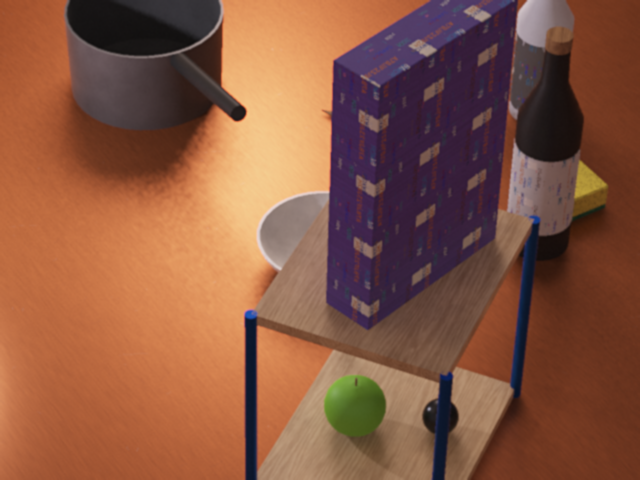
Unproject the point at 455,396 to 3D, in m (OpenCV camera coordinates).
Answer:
(0.148, 0.171, 2.402)

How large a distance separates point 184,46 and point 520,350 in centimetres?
75.3

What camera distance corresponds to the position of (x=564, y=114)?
246.4 cm

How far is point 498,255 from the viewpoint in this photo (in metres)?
2.215

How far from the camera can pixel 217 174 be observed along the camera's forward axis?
2.701m

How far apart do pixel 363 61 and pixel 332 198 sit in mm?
161

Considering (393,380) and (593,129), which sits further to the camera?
(593,129)

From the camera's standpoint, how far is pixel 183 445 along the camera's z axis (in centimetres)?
235.7

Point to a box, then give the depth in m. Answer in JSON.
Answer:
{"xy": [416, 152], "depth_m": 2.035}

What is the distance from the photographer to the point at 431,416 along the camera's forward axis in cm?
233.4

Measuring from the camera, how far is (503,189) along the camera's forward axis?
8.827 ft

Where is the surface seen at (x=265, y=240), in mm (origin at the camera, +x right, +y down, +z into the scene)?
(-64, 1, 2569)

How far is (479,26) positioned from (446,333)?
0.310 meters

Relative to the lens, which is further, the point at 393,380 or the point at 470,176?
the point at 393,380

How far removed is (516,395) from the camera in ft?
7.933

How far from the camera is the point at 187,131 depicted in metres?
2.764

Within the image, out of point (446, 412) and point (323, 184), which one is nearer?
point (446, 412)

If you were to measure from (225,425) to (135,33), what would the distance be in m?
0.715
